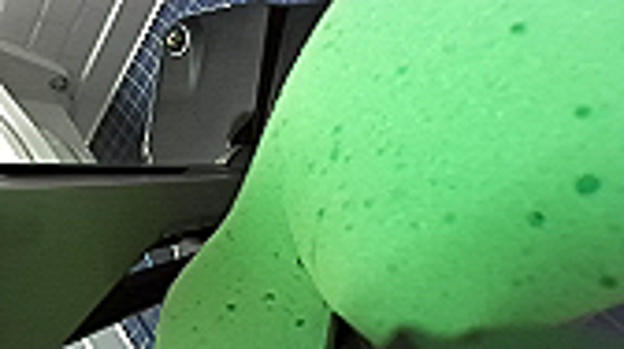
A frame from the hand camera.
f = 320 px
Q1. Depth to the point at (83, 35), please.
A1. 93.2 cm

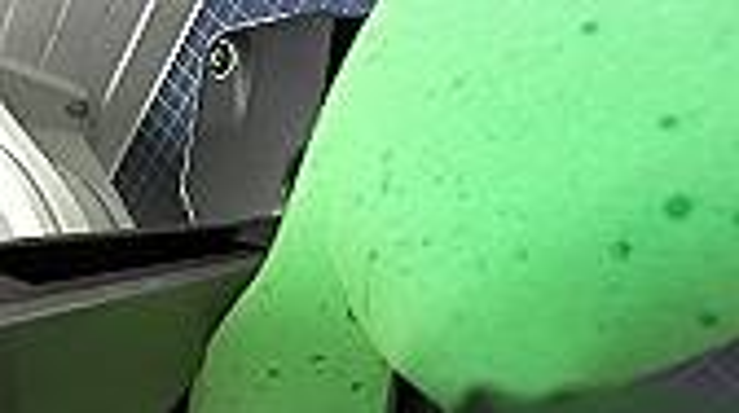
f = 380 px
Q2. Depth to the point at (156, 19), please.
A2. 95.3 cm

